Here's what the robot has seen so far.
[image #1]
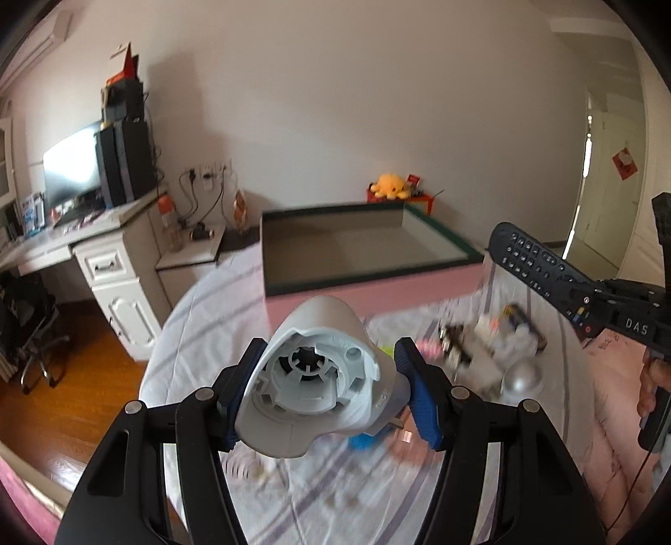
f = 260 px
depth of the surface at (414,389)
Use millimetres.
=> 85 mm.
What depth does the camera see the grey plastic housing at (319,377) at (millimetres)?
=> 93 mm.
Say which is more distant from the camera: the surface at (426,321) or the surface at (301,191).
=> The surface at (301,191).
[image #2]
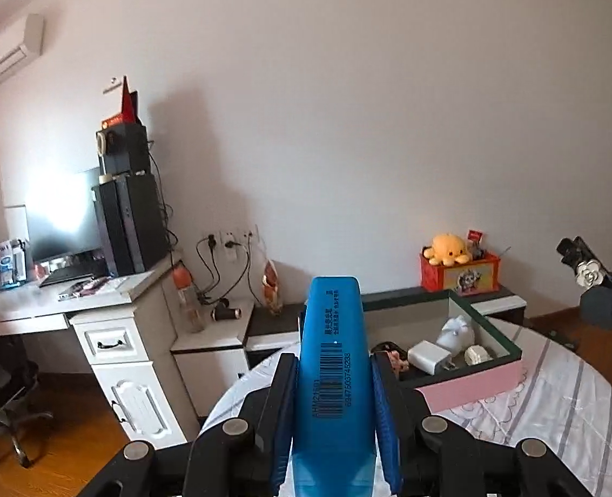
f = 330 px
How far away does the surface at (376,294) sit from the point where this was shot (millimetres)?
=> 1503 mm.
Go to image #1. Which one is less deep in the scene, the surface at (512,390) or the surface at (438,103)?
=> The surface at (512,390).
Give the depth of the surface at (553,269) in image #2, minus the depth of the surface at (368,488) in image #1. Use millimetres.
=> 1402 mm.
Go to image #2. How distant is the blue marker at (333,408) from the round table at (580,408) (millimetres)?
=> 392 mm.
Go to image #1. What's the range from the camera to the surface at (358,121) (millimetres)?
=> 1179 mm.
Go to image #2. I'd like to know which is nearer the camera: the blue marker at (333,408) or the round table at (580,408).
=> The blue marker.
